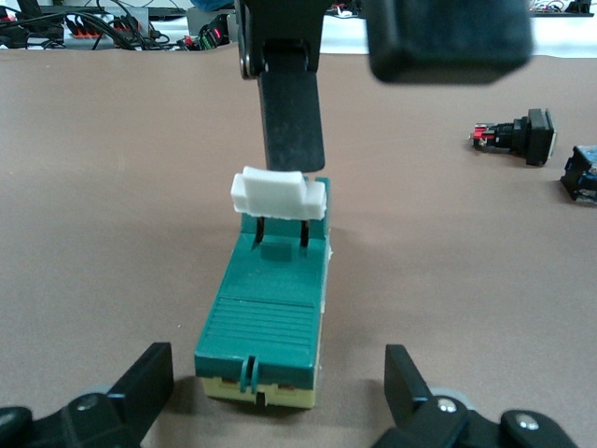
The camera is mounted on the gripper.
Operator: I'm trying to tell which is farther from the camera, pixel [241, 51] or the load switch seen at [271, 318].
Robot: pixel [241, 51]
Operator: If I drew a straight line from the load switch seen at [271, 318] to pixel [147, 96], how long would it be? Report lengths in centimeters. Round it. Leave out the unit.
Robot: 41
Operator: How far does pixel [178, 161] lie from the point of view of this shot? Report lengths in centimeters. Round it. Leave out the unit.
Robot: 31
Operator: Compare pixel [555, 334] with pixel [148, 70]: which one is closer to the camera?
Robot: pixel [555, 334]
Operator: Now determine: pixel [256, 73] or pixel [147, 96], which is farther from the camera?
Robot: pixel [147, 96]
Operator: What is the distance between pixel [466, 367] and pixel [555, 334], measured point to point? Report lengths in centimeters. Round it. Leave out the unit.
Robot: 5
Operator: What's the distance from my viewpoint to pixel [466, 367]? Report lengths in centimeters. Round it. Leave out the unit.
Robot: 16
